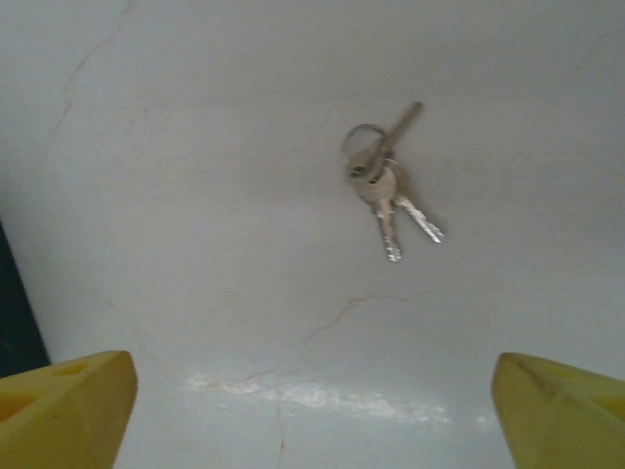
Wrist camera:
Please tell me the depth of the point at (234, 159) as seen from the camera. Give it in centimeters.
Depth: 16.5 centimeters.
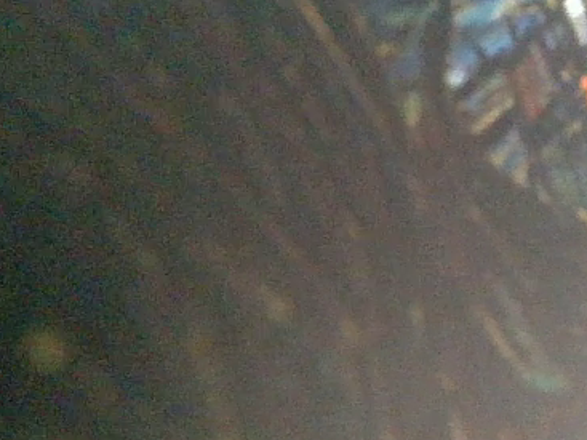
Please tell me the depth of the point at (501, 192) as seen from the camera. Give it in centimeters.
Depth: 6.4 centimeters.
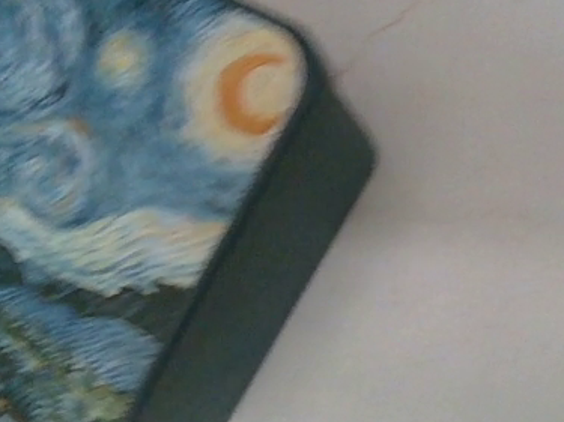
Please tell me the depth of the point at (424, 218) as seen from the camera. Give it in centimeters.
Depth: 19.5 centimeters.
